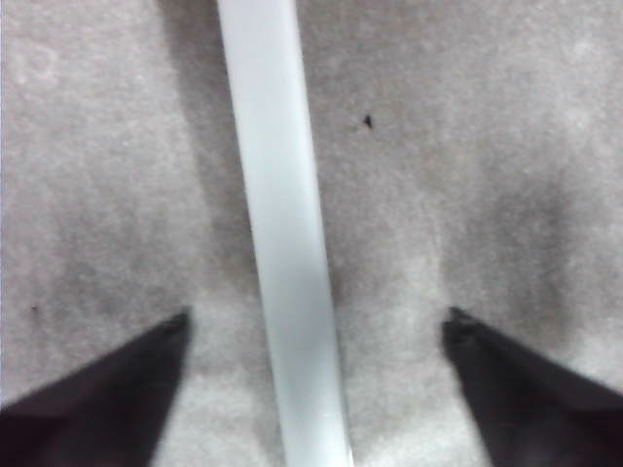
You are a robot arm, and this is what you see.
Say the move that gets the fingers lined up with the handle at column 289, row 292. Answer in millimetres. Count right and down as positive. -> [-8, -16]
